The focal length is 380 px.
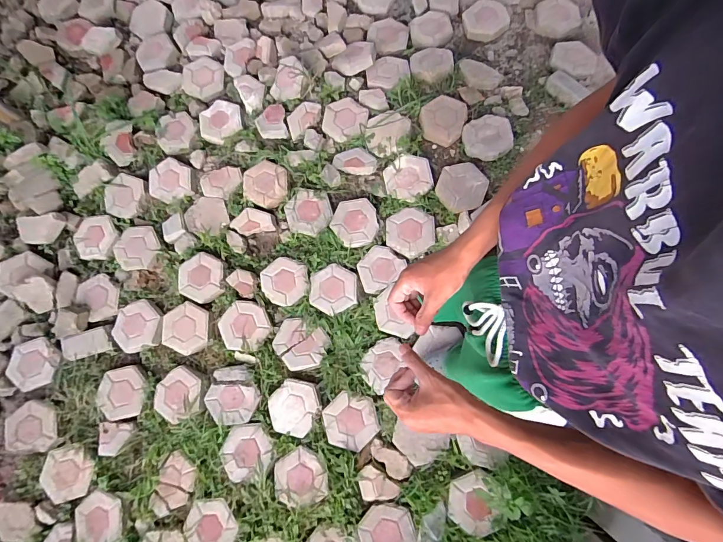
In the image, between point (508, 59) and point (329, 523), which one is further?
point (508, 59)

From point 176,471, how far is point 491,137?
181.5 cm

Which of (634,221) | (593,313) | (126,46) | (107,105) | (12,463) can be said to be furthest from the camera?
(126,46)

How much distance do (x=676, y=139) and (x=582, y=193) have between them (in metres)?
0.104

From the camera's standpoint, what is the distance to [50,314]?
63.28 inches

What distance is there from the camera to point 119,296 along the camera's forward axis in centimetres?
161.6

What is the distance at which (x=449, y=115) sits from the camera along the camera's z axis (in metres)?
1.642

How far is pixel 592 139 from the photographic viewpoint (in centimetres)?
29.2

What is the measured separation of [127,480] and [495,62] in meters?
2.356

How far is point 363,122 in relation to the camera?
5.628 ft

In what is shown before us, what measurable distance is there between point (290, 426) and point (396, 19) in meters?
1.942

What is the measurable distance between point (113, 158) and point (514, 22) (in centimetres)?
197.7

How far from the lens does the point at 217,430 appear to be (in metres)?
1.457

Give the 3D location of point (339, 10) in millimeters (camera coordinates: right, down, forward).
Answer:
(-110, -1297, 1896)

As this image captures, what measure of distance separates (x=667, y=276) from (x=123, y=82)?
90.69 inches

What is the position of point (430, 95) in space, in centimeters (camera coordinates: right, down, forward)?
(30.4, -77.6, 168.0)

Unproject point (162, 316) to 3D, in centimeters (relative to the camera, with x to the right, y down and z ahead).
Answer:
(-82.3, 18.7, 157.5)

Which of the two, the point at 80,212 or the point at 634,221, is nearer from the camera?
the point at 634,221

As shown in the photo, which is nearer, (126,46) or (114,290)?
(114,290)

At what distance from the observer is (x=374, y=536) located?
132.4 cm

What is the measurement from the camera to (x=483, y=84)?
5.627 feet

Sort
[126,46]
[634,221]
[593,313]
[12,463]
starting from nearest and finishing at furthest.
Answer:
[634,221] → [593,313] → [12,463] → [126,46]

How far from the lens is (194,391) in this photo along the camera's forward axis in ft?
4.825
